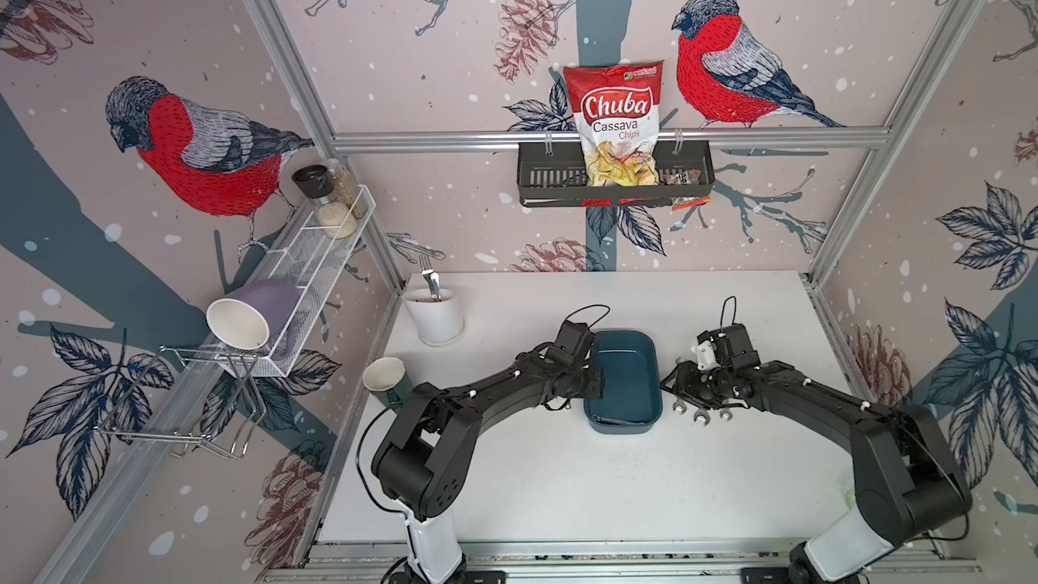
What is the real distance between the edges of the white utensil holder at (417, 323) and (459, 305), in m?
0.121
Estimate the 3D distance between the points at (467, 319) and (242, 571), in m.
0.646
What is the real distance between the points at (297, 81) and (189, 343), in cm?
52.2
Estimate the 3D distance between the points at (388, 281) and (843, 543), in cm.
118.0
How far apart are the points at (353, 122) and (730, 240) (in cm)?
95.8
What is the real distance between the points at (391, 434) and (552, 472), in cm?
45.5
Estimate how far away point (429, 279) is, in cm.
107.8
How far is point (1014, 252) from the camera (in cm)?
69.7
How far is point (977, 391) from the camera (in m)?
0.771
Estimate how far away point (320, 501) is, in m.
0.905
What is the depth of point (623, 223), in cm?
117.2
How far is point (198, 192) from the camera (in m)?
0.663
